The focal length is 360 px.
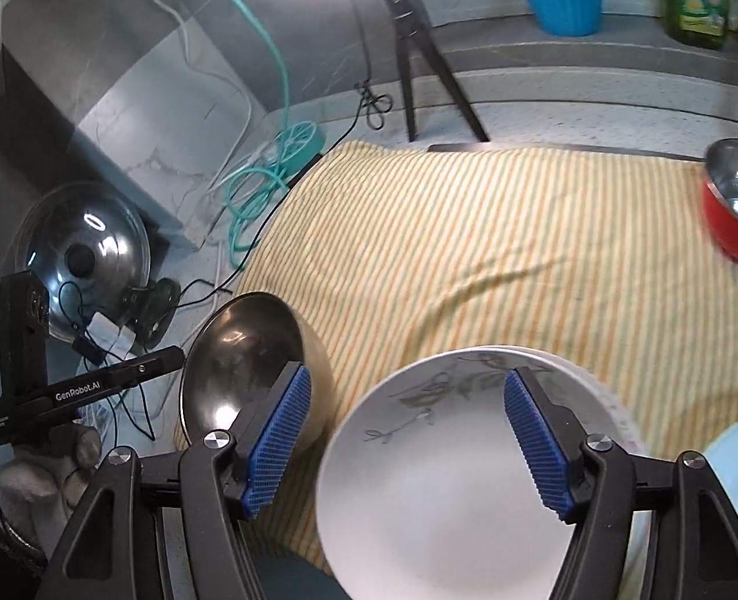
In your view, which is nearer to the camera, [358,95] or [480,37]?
[480,37]

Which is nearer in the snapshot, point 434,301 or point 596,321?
point 596,321

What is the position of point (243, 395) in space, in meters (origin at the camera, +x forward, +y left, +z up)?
(0.278, 0.106, -0.080)

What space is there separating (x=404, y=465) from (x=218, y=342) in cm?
18.5

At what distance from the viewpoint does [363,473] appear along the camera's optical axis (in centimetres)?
20.7

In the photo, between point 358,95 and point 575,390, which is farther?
point 358,95

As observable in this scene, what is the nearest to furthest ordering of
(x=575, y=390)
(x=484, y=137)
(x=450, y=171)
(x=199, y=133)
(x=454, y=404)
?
(x=575, y=390)
(x=454, y=404)
(x=450, y=171)
(x=484, y=137)
(x=199, y=133)

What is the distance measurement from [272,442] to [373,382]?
194mm

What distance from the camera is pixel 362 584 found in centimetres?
15.8

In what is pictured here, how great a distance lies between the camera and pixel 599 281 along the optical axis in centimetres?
22.1

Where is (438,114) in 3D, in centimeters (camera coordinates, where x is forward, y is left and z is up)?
(45.7, -9.6, 26.7)

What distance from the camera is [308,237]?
0.396m

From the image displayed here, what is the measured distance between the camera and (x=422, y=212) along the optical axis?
333 millimetres

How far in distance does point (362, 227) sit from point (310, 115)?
371mm

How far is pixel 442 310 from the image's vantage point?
0.273 meters

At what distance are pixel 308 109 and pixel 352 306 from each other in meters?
0.453

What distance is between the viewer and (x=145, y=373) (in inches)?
8.62

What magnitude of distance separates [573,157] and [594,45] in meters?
0.177

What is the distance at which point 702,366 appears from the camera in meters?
0.156

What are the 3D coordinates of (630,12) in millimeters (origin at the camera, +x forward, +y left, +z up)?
(262, -350, 395)

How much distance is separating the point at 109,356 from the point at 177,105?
441mm

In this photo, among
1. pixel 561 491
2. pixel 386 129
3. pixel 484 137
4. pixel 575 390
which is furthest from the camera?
pixel 386 129

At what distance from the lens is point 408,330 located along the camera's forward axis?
276 millimetres
